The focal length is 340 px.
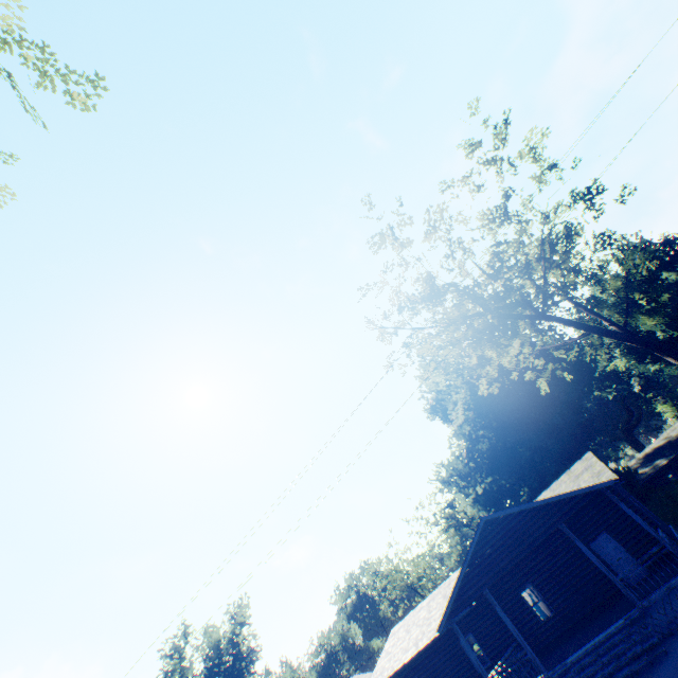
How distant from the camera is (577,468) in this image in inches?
896

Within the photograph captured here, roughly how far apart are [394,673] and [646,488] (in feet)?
108

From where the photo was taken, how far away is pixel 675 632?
1264cm

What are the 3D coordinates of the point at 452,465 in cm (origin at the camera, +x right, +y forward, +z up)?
(1395, 4153, -1551)

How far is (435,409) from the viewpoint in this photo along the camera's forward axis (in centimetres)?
4722

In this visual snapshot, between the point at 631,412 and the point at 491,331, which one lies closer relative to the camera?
the point at 491,331

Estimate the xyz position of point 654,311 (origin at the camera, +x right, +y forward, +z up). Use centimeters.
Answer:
(1564, 1683, 134)

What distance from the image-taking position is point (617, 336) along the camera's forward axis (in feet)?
52.3

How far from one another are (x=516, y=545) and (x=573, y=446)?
91.1 feet

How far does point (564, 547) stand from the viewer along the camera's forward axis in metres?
19.1

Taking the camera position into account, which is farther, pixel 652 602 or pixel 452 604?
pixel 452 604

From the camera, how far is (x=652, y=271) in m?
17.6

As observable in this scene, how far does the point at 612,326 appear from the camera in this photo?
16.9 metres

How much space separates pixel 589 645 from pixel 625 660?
1.34 meters

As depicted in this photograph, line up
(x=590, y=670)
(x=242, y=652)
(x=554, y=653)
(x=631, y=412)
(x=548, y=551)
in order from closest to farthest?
(x=590, y=670) → (x=554, y=653) → (x=548, y=551) → (x=631, y=412) → (x=242, y=652)

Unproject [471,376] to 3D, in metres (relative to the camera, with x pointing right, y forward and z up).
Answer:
(16.31, 41.59, -4.61)

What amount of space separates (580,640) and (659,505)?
76.8 ft

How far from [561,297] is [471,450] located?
23.3 m

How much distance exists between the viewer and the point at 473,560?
17359mm

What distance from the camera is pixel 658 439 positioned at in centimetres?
4362

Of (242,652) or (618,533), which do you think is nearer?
(618,533)

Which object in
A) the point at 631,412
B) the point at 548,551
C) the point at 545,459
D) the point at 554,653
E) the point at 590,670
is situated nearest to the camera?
the point at 590,670

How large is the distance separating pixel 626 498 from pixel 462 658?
13591 millimetres
